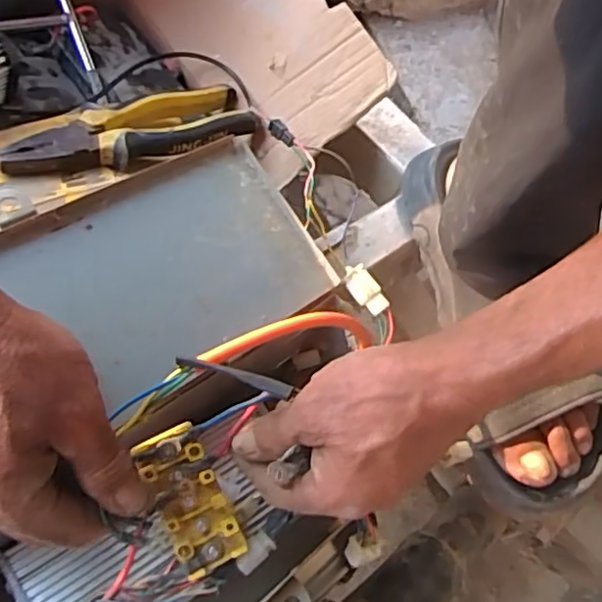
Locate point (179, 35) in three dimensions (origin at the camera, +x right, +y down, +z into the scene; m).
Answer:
(-0.104, -0.228, 0.557)

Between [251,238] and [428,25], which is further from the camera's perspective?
[428,25]

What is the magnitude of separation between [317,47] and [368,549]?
38.4 cm

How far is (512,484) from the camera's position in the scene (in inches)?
16.52

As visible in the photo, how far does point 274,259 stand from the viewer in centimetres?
43.2

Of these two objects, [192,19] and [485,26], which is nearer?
[192,19]

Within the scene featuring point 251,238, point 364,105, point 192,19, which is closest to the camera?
point 251,238

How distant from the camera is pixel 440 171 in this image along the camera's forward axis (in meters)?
0.49

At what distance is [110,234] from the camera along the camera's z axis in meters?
0.39

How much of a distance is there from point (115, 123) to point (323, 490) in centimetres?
30.5

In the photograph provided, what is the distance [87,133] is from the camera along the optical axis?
44.6 cm

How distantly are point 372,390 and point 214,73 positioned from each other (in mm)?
357

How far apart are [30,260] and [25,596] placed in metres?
0.19

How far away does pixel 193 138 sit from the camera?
1.566ft

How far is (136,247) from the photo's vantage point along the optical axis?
395 mm

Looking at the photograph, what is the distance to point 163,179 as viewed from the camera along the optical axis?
418 millimetres

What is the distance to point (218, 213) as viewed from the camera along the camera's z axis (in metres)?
0.43

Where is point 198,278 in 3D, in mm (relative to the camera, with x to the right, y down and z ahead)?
(-65, -14, 401)

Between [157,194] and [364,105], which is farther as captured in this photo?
[364,105]

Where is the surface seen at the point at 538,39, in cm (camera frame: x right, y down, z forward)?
(9.7, -10.7, 26.3)

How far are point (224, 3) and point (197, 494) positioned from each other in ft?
1.37

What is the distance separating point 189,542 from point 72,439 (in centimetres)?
11.4

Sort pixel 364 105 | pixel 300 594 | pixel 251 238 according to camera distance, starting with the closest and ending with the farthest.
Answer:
pixel 300 594, pixel 251 238, pixel 364 105
